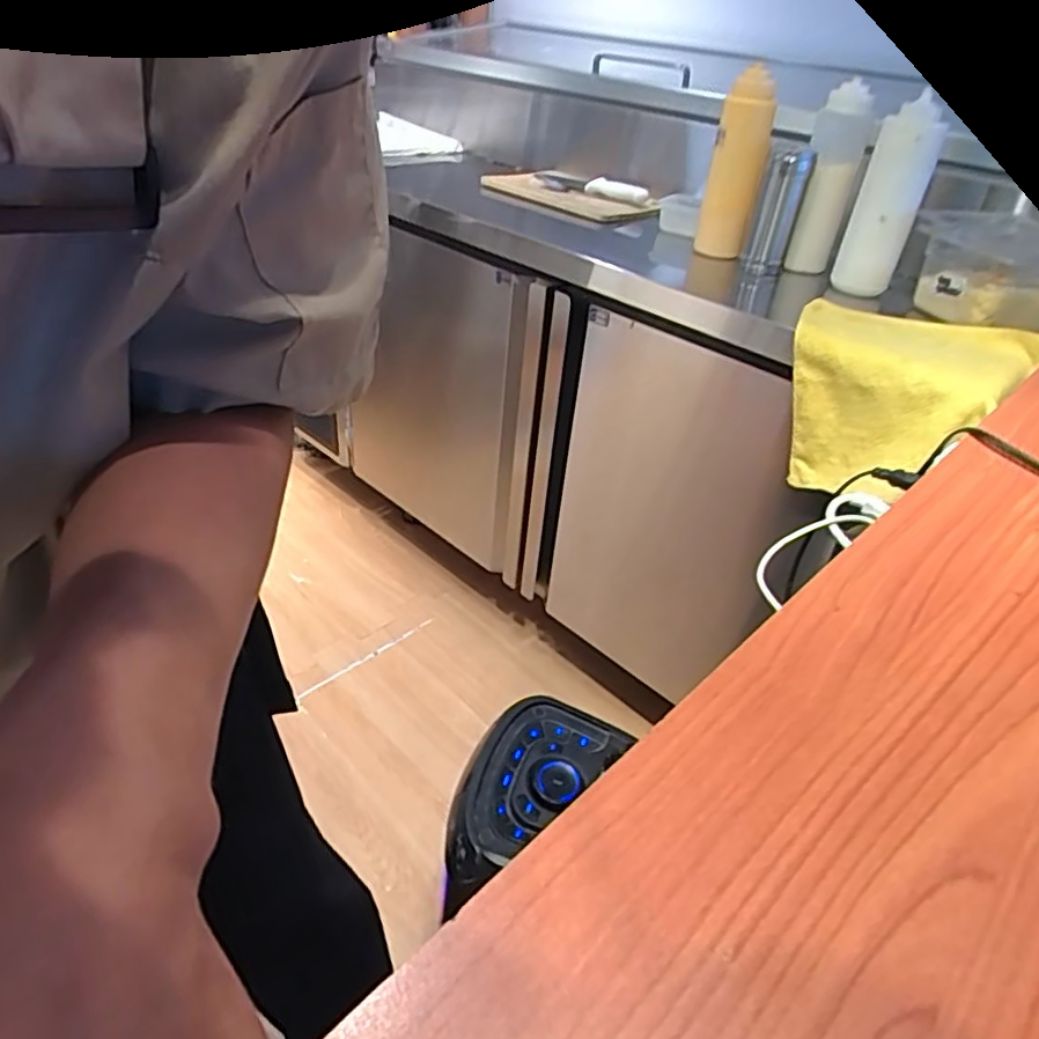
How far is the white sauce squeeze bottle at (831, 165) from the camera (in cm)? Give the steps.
Endpoints: (859, 77), (799, 274)
Real size ≈ 27.8 cm
Size in the image = √((859 − 799)² + (274 − 77)²) = 206 px
Focal length ≈ 700 px
Distance from the camera = focal length × real size ÷ size in the image = 700 × 27.8 ÷ 206 = 94.5 cm
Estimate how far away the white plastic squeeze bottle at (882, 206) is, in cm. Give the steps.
Endpoints: (928, 88), (856, 297)
Real size ≈ 28.1 cm
Size in the image = √((928 − 856)² + (297 − 88)²) = 221 px
Distance from the camera = focal length × real size ÷ size in the image = 700 × 28.1 ÷ 221 = 89.0 cm
